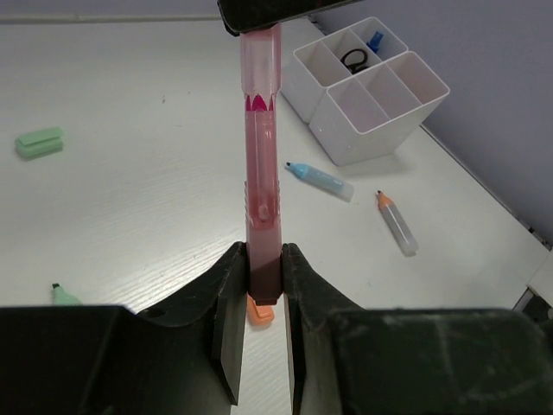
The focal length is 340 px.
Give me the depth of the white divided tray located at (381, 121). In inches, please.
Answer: about 18.8in
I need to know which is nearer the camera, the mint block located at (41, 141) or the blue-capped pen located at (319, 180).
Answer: the mint block
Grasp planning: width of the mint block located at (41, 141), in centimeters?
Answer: about 2.6cm
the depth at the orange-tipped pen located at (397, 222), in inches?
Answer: about 18.5in
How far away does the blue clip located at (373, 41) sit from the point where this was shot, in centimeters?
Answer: about 53.9cm
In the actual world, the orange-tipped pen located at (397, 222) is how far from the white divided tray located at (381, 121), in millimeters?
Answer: about 145mm
